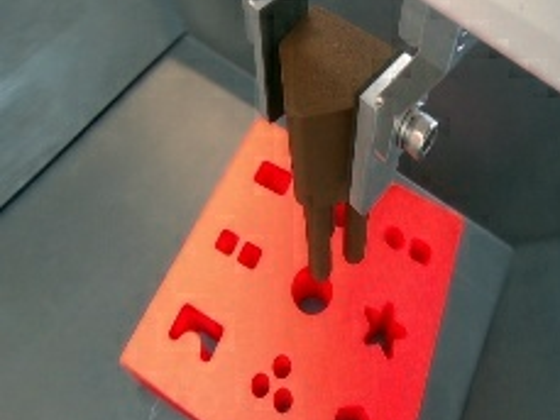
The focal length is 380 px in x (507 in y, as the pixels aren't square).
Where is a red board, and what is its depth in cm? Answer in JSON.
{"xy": [226, 340], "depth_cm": 31.9}
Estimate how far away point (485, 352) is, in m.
0.361
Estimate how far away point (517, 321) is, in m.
0.354
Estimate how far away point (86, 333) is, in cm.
37.1
